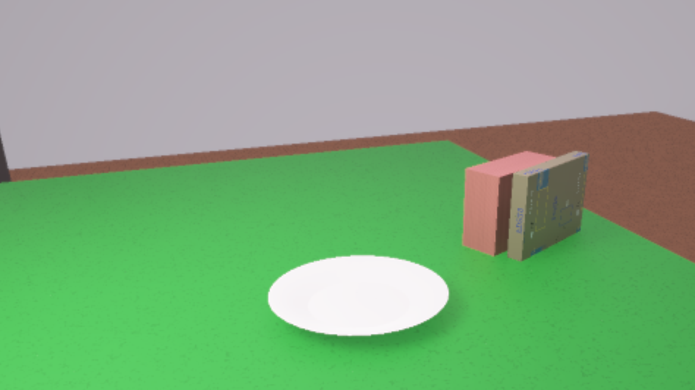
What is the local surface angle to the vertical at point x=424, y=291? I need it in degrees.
68
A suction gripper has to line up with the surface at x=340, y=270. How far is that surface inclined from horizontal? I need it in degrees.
22
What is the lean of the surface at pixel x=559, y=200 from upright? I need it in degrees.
0
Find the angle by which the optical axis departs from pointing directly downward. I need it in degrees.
72
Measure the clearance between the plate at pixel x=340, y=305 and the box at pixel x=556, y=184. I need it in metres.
0.143
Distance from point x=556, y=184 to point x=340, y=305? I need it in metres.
0.360
